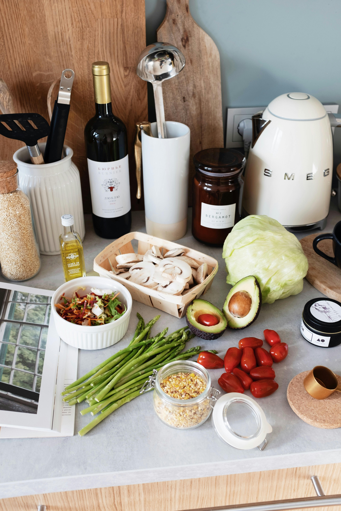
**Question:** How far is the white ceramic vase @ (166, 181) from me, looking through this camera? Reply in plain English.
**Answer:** The distance between the lens and the white ceramic vase @ (166, 181) is 100.1 centimeters.

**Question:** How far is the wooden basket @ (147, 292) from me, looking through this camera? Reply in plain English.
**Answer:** The distance between the lens and the wooden basket @ (147, 292) is 88.1 centimeters.

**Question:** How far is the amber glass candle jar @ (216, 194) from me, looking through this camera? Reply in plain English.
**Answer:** The distance between the lens and the amber glass candle jar @ (216, 194) is 97.4 centimeters.

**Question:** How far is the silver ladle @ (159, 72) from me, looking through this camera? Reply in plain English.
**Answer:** The distance between the lens and the silver ladle @ (159, 72) is 94.0 centimeters.

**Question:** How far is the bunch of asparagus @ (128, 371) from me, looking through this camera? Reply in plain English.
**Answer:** The distance between the lens and the bunch of asparagus @ (128, 371) is 80.8 centimeters.

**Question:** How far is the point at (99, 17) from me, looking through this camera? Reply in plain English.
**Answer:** The distance between the lens and the point at (99, 17) is 96.7 centimeters.

